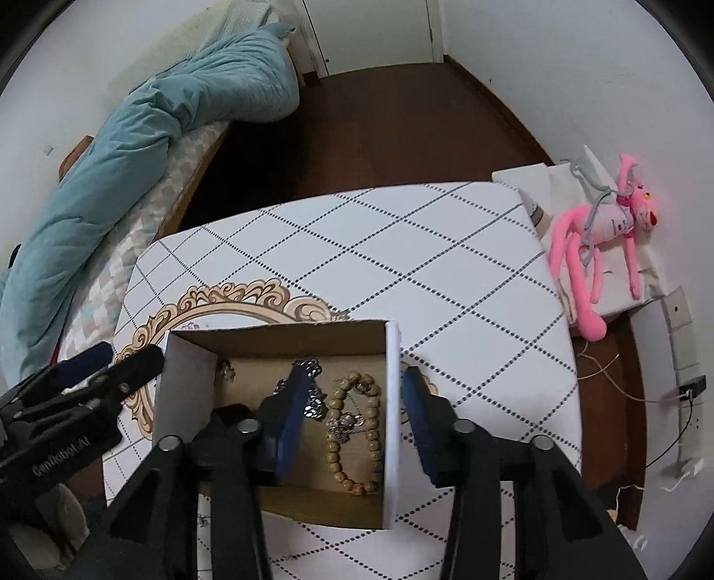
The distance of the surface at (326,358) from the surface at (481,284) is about 15 cm.
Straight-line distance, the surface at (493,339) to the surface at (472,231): 11 cm.
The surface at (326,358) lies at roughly 22 cm from the camera.
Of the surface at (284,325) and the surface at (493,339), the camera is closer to the surface at (284,325).
